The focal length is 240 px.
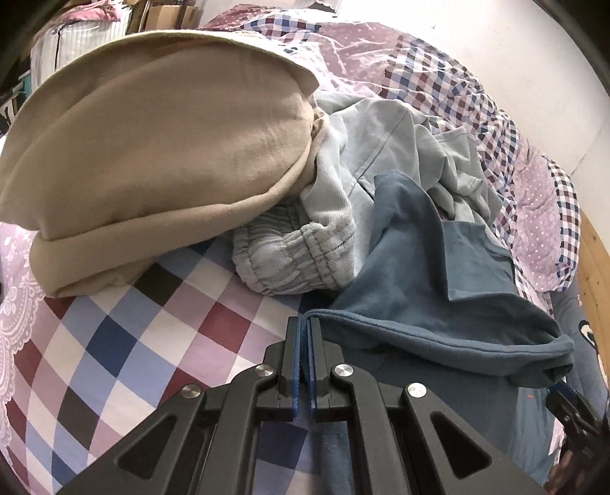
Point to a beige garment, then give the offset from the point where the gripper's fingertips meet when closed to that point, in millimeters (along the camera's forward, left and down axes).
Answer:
(164,152), offset (-55, 55, -80)

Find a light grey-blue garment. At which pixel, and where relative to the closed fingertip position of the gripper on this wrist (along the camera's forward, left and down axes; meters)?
[366,152], offset (0.093, -0.071, -0.154)

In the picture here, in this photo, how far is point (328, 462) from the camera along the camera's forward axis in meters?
0.088

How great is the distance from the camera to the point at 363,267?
139mm

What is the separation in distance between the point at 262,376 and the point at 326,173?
0.130 m

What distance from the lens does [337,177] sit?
0.504 feet

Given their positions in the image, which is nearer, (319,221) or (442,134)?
(319,221)

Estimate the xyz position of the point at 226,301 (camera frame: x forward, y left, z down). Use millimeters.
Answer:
(136, 45, 23)

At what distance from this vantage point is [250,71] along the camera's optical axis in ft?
0.286

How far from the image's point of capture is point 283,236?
0.146 meters

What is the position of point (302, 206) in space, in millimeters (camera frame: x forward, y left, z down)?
(160, -1, -40)

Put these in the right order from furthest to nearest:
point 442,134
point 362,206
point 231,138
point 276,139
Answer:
point 442,134
point 362,206
point 276,139
point 231,138

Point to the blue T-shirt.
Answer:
(427, 301)

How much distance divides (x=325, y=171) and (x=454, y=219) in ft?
0.903

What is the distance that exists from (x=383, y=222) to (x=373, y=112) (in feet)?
0.598

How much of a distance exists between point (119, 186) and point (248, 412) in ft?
0.299

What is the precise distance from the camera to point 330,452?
0.301 feet

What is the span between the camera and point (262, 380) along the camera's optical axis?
7.5cm

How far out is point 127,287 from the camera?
0.108m

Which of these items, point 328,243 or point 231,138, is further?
point 328,243
